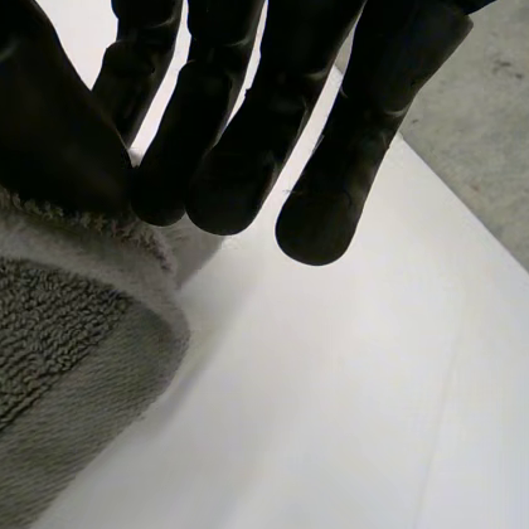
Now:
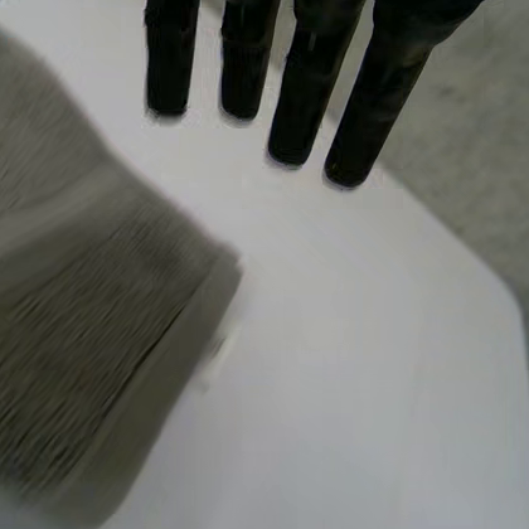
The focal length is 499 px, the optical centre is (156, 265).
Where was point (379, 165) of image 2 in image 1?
[413, 149]
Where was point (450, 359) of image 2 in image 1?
[481, 382]
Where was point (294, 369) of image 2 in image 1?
[284, 387]
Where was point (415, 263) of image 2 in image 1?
[446, 264]
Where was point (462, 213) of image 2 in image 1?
[505, 210]
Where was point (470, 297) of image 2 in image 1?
[507, 308]
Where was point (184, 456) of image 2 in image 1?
[112, 506]
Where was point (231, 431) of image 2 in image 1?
[186, 470]
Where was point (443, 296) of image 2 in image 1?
[477, 305]
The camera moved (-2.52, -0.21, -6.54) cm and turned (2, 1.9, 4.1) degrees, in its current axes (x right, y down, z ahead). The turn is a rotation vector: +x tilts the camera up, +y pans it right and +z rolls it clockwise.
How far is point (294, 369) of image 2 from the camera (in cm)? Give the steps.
Match in image 1: (284, 387)
Lens distortion: small
With the camera's turn undone = (284, 387) rotated by (-2, -1.9, -4.1) degrees = (277, 396)
Parallax in y = 396 - 369 = 27 px
Pixels from centre = 396 - 265 = 131 px
Depth = (focal length * move down - pixels from centre * move ahead) / parallax = (499 * (-0.21) - 131 * (-6.54)) / 27 = (-104.79 - (-856.74)) / 27 = 751.95 / 27 = 27.9 cm
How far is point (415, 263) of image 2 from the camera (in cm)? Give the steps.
Match in image 1: (446, 264)
Lens distortion: small
With the camera's turn undone = (446, 264) rotated by (-2, -1.9, -4.1) degrees = (424, 261)
Parallax in x = 424 - 415 = 9 px, too small to triangulate
Depth by eye ≈ 48.0 cm
